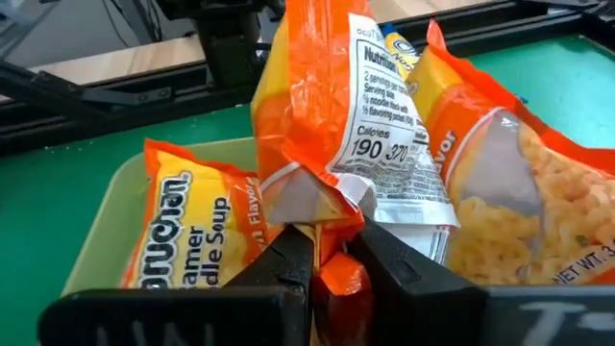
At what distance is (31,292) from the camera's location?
192 mm

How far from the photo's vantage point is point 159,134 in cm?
28.2

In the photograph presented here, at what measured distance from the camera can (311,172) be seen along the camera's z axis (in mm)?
83

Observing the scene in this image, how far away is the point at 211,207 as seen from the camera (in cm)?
15.6

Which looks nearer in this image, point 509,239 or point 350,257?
point 350,257

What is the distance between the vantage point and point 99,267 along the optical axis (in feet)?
0.459

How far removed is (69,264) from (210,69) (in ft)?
0.620

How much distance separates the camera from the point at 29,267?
0.671ft

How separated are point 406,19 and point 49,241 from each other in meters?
0.378

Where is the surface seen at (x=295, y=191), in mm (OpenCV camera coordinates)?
(-3, 6, 86)

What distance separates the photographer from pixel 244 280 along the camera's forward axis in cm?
6.1

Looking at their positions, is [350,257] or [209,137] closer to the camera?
[350,257]

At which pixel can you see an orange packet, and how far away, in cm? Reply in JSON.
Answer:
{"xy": [192, 226], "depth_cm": 14.9}

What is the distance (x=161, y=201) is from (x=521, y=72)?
1.054 feet

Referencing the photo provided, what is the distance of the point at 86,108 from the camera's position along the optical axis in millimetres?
277

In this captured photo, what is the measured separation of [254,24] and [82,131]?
185 millimetres

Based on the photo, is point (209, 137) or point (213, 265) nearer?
point (213, 265)

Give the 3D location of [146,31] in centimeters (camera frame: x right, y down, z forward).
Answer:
(-64.5, -56.7, 126.1)
